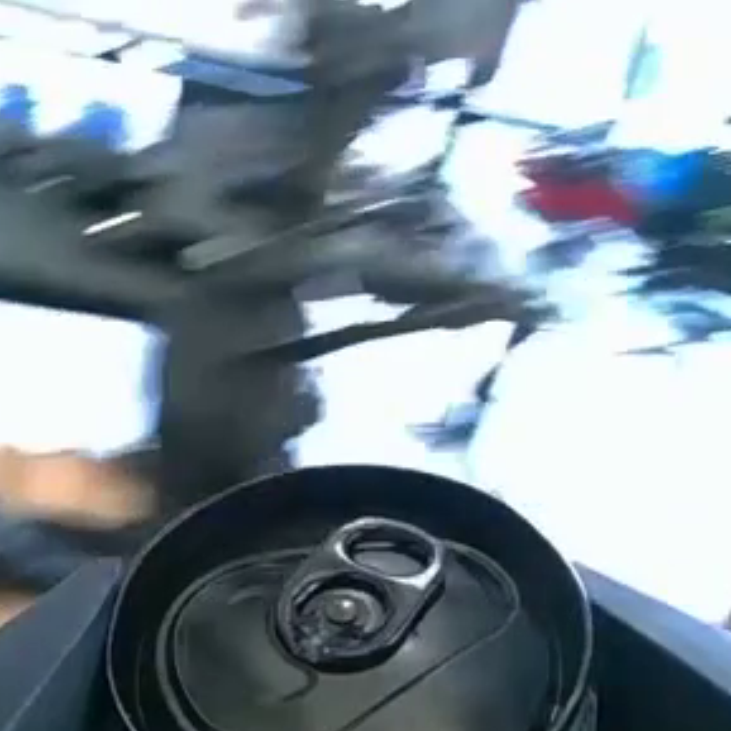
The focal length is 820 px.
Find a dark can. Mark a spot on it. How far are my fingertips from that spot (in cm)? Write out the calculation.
Where the fingertips would meet: at (360, 596), depth ~ 10.9 cm
Dark can: at (355, 633), depth ~ 8.9 cm
Forward = object depth - fingertip depth = 8.9 - 10.9 = -2.0 cm
Right of the fingertips ~ -0.2 cm
Down from the fingertips ~ 0.1 cm
Distance = sqrt(forward**2 + right**2 + down**2) = sqrt((-2.0)**2 + (-0.2)**2 + 0.1**2) = 2.0 cm
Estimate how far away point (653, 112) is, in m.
2.267
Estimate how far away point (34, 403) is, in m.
0.763
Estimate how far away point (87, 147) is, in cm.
108.1
